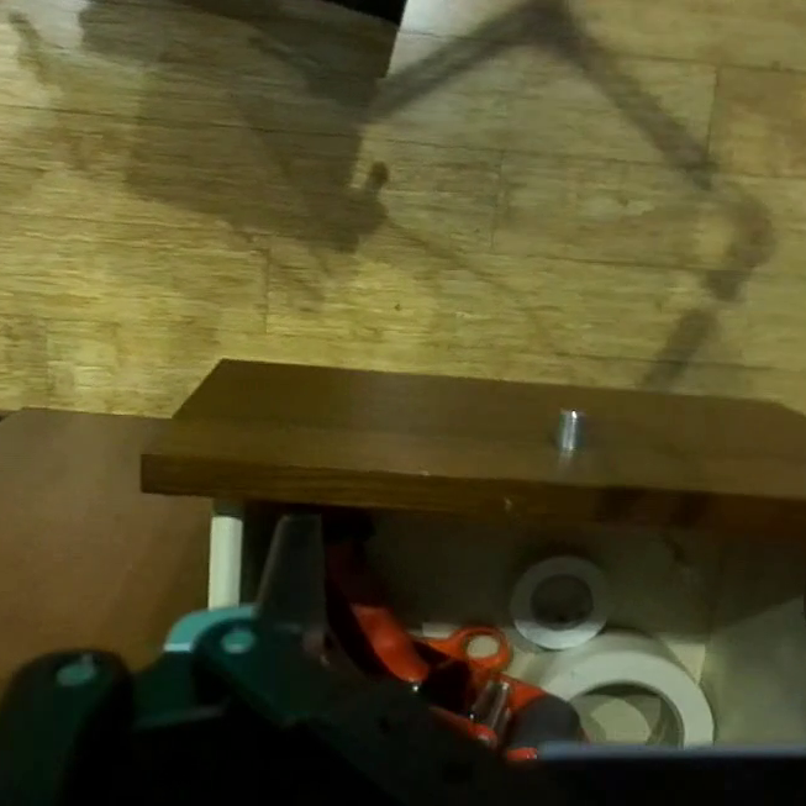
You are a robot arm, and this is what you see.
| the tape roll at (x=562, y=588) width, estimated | 6cm |
